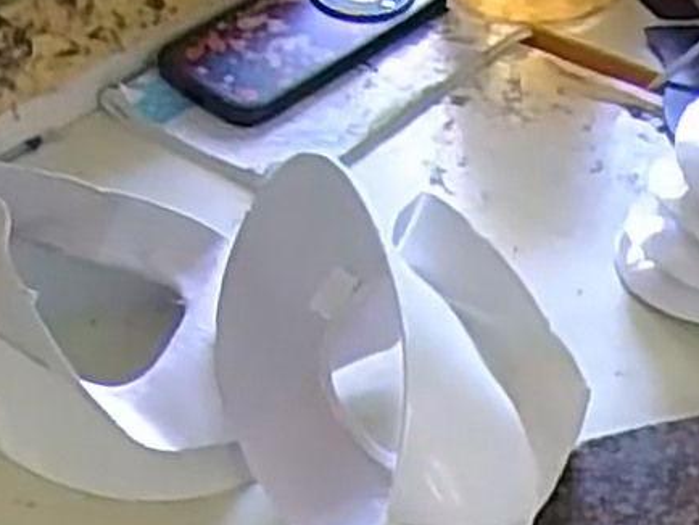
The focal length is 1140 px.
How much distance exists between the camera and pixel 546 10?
694 millimetres

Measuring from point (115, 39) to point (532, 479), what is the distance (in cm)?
39.6

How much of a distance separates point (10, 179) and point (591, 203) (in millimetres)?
268

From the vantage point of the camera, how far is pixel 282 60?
652mm

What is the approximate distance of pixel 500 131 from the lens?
610mm

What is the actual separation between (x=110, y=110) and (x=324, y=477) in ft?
1.040

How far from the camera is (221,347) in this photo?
0.450 meters

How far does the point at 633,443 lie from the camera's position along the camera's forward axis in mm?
414

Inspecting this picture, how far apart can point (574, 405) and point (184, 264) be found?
18.4 centimetres

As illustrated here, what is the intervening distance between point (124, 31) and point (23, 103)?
0.072 meters

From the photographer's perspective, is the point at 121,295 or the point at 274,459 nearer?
the point at 274,459

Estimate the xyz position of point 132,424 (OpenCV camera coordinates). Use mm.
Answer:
(-81, 60, 429)

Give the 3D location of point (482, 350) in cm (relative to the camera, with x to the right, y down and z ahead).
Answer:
(4.5, 3.0, 38.3)

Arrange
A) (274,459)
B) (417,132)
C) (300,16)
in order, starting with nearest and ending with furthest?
(274,459), (417,132), (300,16)

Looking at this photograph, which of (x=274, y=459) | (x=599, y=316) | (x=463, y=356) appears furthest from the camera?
(x=599, y=316)

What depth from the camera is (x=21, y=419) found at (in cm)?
46.3

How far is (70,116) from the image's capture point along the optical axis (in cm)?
65.5

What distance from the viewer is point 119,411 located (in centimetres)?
43.3

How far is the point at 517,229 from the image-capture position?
0.542 metres

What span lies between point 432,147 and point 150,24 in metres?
0.187

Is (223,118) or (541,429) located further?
(223,118)

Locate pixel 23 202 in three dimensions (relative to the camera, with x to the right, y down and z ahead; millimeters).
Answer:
(-129, -24, 465)
